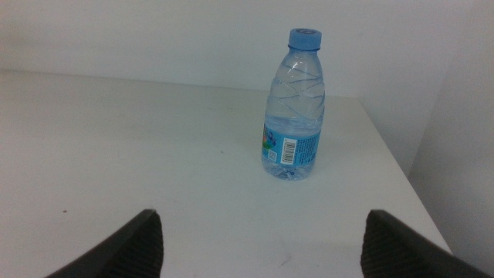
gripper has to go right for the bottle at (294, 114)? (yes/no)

Yes

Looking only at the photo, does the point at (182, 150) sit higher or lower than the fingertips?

Higher

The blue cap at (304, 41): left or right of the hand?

Right

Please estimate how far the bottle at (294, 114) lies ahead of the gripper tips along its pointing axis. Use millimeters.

260 mm

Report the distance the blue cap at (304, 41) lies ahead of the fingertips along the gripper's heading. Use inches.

10.3 in

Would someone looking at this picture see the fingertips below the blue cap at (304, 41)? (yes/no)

Yes

